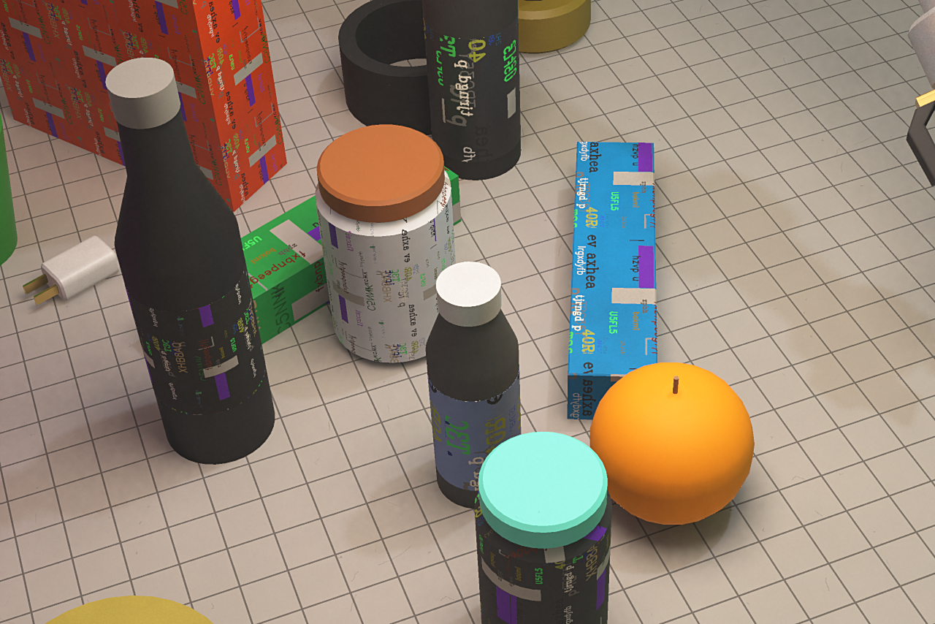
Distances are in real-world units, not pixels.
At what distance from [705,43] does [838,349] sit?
30.1 cm

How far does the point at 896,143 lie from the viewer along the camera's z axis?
98.7cm

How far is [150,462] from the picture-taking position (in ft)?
2.700

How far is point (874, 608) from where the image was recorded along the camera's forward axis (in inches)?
29.08

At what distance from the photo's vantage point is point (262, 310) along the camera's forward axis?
0.866m

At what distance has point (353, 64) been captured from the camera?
0.993 meters

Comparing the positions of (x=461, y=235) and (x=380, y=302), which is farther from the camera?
(x=461, y=235)

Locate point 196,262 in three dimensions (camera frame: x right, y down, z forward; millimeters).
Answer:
(-127, -23, 723)

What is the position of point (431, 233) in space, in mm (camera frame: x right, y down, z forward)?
(-19, -41, 806)

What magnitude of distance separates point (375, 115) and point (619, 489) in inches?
14.38

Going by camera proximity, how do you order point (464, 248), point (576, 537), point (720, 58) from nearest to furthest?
point (576, 537), point (464, 248), point (720, 58)

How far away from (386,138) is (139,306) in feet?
0.536

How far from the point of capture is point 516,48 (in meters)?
0.931

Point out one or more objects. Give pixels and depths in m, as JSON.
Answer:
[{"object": "plug", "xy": [74, 270], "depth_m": 0.908}]

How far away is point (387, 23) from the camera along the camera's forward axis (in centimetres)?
104.8

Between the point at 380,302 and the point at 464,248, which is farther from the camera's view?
the point at 464,248

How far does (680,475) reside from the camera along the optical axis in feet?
2.395

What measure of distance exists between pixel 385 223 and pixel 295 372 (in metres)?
0.121
